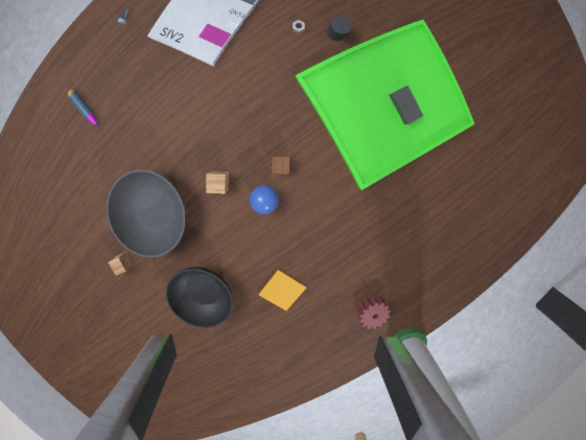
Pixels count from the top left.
How far is the block at pixel (x=216, y=182) from the tile at pixel (x=282, y=290)?
A. 20 cm B. 12 cm C. 7 cm D. 33 cm
Answer: A. 20 cm
Can you estimate how far the bowl at pixel (x=145, y=213) is from the cube at pixel (x=280, y=164)?
A. 47 cm B. 22 cm C. 5 cm D. 11 cm
Answer: B. 22 cm
Is the tile at pixel (x=282, y=290) at a shallower depth than the block at pixel (x=216, y=182)?
A. No B. Yes
Answer: A. No
Tell me how far into the scene the cube at pixel (x=280, y=164) sits, measured from the camera.
A. 17 cm B. 36 cm
Answer: B. 36 cm
